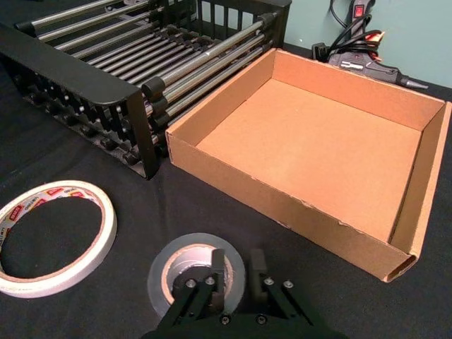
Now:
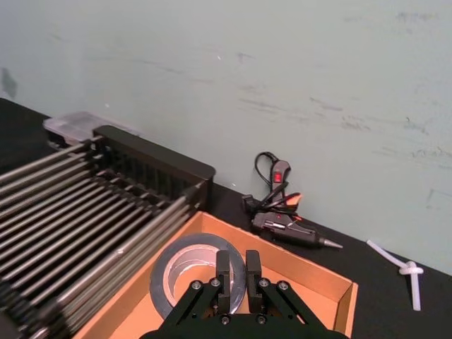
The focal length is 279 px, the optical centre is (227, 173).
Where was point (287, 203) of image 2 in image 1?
[368, 39]
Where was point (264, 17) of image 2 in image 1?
out of view
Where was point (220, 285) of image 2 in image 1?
on the gripper
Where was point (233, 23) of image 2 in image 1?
out of view
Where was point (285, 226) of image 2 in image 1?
[364, 66]
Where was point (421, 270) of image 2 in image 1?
out of view
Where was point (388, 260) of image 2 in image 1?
out of view
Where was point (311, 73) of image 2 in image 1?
out of view
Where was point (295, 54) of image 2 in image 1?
out of view
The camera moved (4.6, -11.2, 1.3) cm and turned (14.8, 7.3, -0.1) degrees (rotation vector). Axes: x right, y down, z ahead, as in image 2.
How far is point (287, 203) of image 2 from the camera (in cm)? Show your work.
Match in image 1: (368, 39)
Lens distortion: small
With the camera's turn undone = (368, 39) rotated by (-14.8, -7.3, 0.1) degrees = (317, 124)
Shift in y = 124 - 203 = -79 px
Pixels from centre = 124 - 173 = -49 px
Depth = (focal length × move down - pixels from centre × move ahead) / shift = (279 × (-11.2) - (-49) × 1.3) / (-79) = (-3124.8 - (-63.7)) / (-79) = -3061.1 / (-79) = 38.7 cm
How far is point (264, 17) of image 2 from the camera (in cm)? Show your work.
Match in image 1: out of view, so can't triangulate
Estimated depth ≈ 33.1 cm
